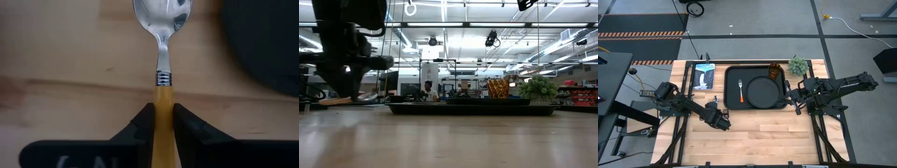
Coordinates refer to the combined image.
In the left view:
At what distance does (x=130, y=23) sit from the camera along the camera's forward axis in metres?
0.135

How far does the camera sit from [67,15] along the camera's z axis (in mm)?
133

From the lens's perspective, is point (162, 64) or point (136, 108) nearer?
point (162, 64)

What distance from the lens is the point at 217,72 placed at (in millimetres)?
135

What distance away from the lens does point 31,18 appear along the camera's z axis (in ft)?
0.434

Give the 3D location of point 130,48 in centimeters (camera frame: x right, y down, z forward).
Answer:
(-1.8, -3.3, 13.4)

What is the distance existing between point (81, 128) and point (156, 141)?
7.1cm

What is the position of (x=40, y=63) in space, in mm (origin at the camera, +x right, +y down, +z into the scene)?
(-96, -19, 131)

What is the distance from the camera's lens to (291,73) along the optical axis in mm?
133

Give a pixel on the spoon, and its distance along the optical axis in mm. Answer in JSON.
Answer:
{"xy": [162, 28], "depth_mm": 115}

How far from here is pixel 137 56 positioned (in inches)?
5.27

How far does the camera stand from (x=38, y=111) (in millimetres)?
129

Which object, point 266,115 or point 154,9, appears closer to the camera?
point 154,9

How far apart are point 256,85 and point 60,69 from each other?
0.573 ft

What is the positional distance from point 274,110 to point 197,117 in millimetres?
101

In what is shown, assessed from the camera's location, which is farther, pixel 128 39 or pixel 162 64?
pixel 128 39

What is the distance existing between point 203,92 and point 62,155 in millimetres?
121

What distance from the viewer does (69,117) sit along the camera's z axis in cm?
13.0
